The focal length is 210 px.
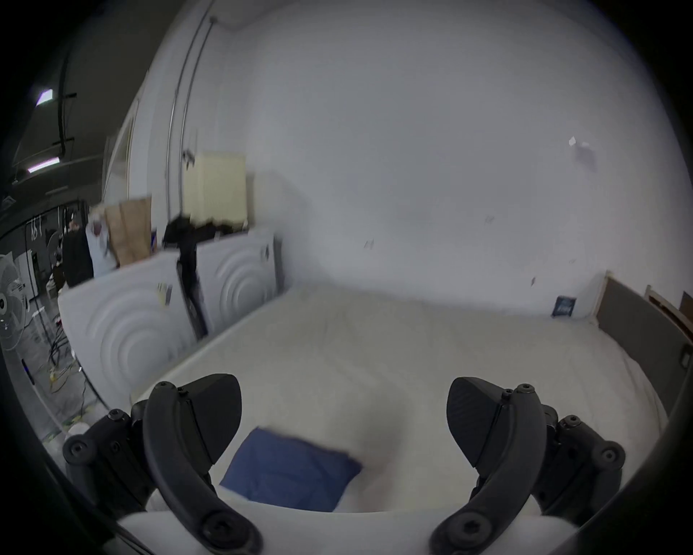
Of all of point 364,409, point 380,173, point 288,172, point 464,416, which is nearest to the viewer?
point 464,416

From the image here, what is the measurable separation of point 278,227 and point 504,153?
1.463m

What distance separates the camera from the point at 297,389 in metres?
0.506

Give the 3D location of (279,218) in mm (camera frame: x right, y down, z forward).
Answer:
(-465, -415, 1338)

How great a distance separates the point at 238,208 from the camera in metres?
1.188

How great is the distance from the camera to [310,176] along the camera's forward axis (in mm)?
1157

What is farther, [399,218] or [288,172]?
[288,172]

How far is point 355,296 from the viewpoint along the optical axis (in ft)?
3.542

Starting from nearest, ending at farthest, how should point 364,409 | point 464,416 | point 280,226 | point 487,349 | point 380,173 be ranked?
point 464,416 < point 364,409 < point 487,349 < point 380,173 < point 280,226

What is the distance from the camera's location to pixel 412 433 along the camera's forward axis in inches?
14.73

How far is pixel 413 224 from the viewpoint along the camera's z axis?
102.4 cm

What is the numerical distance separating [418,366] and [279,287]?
3.969 ft

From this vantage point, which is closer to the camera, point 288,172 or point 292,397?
point 292,397

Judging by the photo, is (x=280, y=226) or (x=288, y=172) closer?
(x=288, y=172)

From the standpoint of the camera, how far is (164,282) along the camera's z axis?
1.992ft

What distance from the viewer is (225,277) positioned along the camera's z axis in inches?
35.82

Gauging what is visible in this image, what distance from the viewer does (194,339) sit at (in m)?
0.755

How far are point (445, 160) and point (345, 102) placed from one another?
2.195 ft

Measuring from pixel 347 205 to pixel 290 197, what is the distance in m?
0.409

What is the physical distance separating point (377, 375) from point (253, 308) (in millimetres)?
871

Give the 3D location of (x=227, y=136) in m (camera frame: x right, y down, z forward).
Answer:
(-1.019, -1.221, 1.293)

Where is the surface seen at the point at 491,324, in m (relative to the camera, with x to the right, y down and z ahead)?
(0.674, 0.214, 0.791)

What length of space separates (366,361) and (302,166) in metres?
1.158
